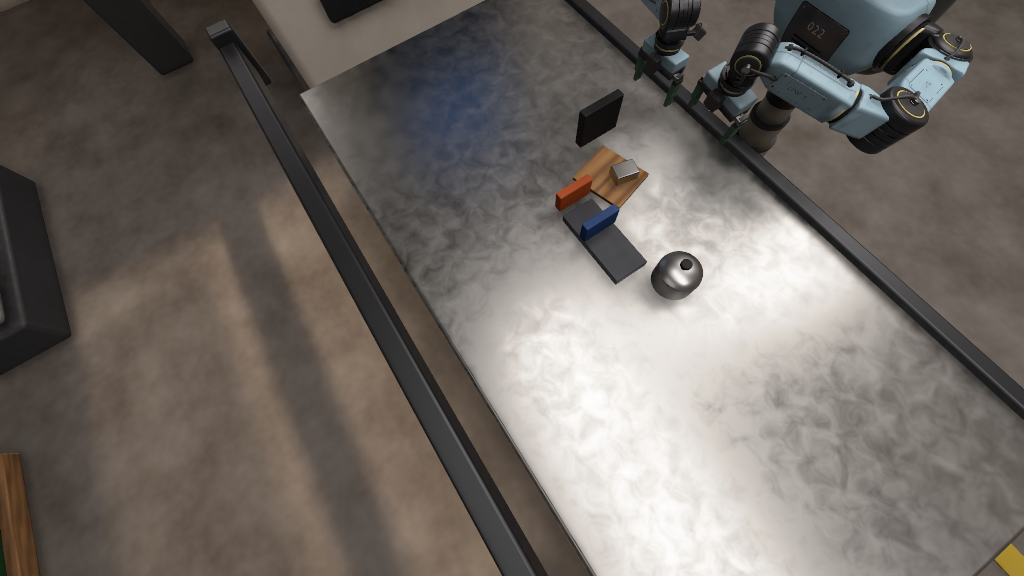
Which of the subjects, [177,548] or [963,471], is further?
[177,548]

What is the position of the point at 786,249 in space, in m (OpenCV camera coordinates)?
(0.797, -0.112, 1.139)

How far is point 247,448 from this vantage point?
1841 mm

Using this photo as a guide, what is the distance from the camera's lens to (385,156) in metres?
1.335

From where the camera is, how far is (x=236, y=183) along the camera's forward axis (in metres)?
2.373

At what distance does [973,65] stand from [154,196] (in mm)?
5006

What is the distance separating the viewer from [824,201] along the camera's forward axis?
211.0cm

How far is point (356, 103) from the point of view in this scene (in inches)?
56.09

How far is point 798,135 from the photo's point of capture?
2.264m

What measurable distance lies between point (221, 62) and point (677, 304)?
339.4cm

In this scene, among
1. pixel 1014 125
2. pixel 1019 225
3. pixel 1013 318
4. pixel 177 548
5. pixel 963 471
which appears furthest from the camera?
pixel 1014 125

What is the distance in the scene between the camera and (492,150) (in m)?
1.319

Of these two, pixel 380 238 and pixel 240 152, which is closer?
pixel 380 238

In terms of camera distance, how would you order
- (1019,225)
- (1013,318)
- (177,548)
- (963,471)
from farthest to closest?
(1019,225) > (1013,318) > (177,548) > (963,471)

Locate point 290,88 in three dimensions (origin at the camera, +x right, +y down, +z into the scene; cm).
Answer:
(-147.7, -133.0, 261.7)

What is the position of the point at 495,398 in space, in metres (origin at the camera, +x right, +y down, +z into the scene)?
(-0.044, 0.293, 1.041)

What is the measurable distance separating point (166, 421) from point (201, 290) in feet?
2.219

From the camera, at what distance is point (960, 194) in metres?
2.080

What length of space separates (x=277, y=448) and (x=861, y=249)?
236.0 centimetres

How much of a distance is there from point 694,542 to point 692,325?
520 mm

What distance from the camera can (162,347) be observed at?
2.038 metres

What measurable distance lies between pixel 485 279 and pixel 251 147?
2203 mm
